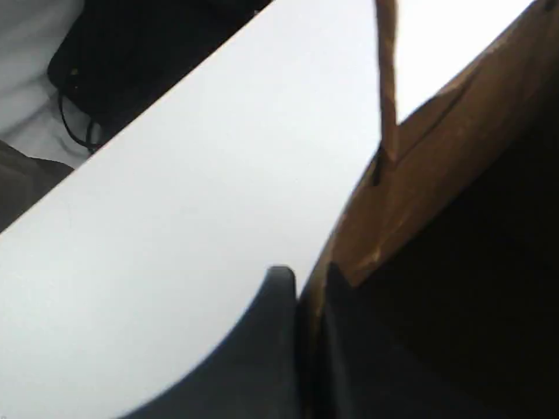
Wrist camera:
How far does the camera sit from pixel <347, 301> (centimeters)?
About 9.8 cm.
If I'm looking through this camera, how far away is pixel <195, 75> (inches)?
Somewhere near 16.1 in.
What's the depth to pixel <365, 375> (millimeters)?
I'd say 73 mm.
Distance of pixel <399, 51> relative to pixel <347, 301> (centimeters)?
Close to 35.0 cm.
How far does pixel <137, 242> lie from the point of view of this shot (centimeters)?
Pixel <137, 242> sits about 36.3 cm away.
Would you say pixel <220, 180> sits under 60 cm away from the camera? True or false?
true
